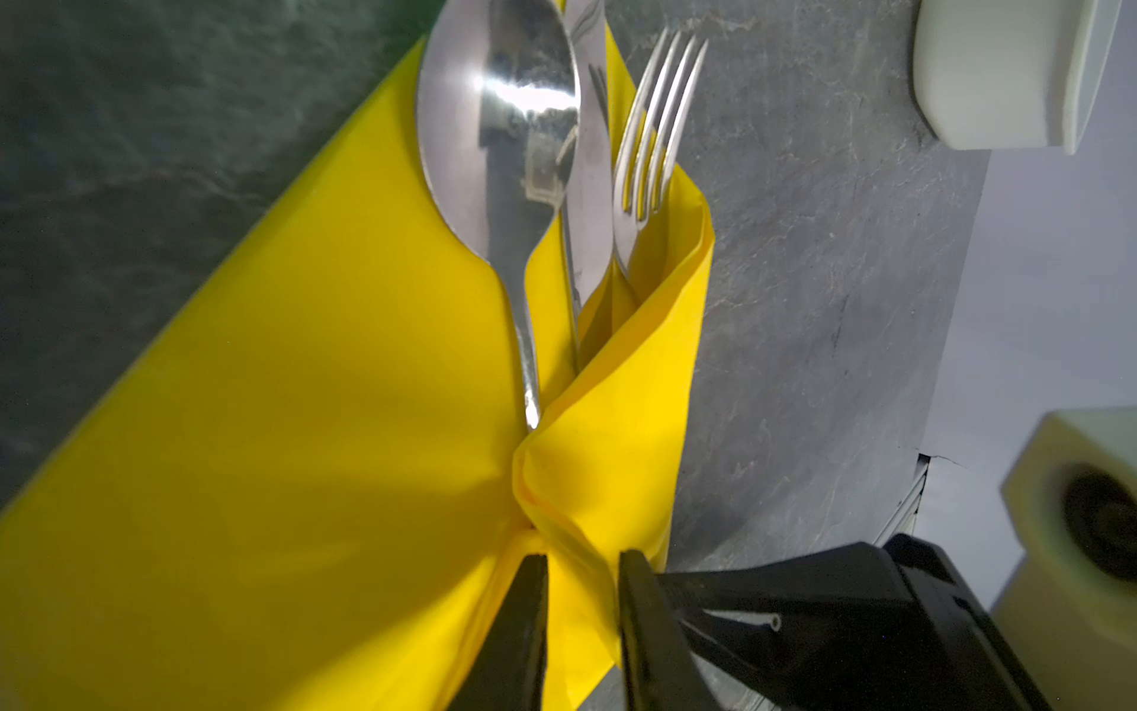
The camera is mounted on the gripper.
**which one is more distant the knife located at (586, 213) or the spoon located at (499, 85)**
the knife

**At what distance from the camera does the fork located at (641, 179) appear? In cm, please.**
around 11.1 cm

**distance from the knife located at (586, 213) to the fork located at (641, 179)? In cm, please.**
around 2.2 cm

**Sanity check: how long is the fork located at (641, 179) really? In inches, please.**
around 2.5 in

